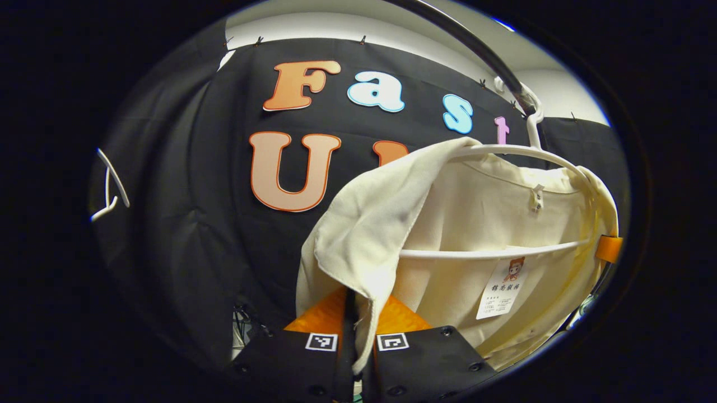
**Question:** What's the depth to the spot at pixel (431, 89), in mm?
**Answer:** Around 583 millimeters.

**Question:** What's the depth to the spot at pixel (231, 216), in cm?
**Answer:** About 58.5 centimeters from the camera.

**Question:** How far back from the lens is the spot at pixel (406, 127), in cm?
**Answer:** Maybe 57.4 centimeters.

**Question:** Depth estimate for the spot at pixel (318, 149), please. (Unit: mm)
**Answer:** The camera is 527 millimeters from the spot at pixel (318, 149).

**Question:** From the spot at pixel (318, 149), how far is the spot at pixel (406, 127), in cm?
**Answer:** 32.6 centimeters

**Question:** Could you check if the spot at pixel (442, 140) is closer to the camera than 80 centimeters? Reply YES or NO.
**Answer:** YES

